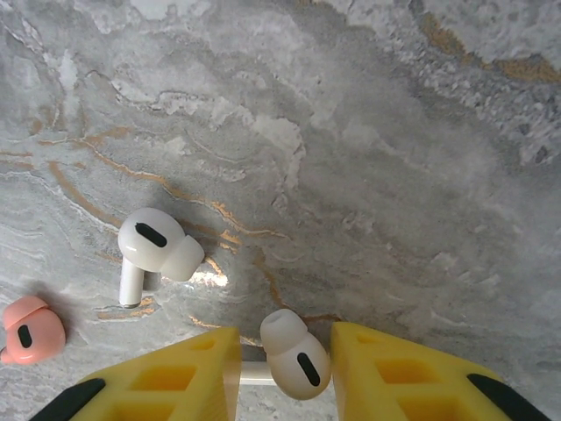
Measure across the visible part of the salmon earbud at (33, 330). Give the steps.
Actual size ≈ 2.0 cm
Edges: (32, 363), (36, 297)
Size in pixels = sqrt((36 - 32)^2 + (363 - 297)^2) = 66 px
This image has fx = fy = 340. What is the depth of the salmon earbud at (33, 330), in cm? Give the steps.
Distance = focal length * actual size / size in pixels = 340 * 2.0 / 66 = 10.3 cm
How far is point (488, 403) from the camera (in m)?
0.055
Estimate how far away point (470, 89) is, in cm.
7.2
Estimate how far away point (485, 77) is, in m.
0.071
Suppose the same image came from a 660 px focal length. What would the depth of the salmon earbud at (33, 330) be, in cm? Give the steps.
Distance = focal length * actual size / size in pixels = 660 * 2.0 / 66 = 20.0 cm
